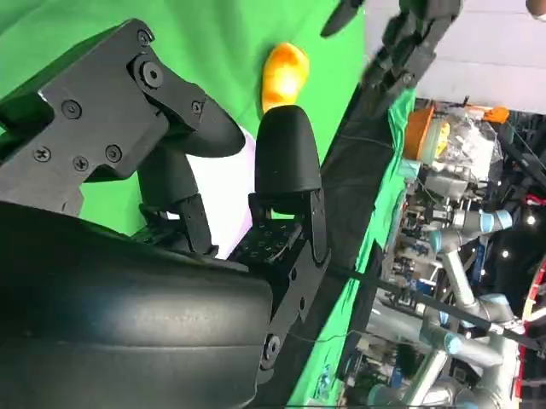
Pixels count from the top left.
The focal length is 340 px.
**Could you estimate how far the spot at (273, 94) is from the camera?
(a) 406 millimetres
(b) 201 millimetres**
a

